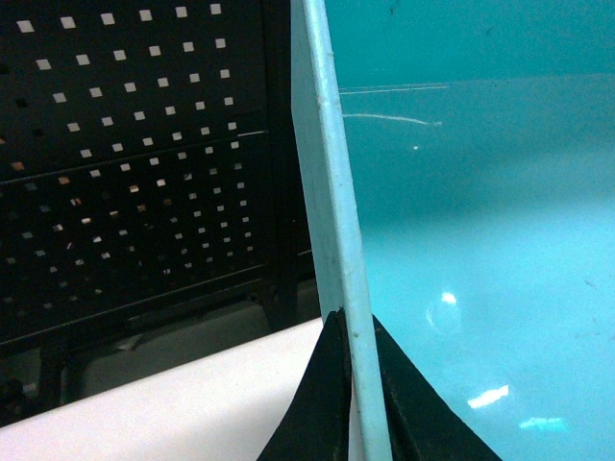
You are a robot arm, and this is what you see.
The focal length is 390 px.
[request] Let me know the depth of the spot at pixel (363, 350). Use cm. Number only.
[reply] 7.2
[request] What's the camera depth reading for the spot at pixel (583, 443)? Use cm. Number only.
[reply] 16.0
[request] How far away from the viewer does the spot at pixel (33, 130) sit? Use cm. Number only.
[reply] 44.7
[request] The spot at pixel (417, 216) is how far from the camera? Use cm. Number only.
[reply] 18.1
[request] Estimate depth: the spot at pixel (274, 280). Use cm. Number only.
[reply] 77.6
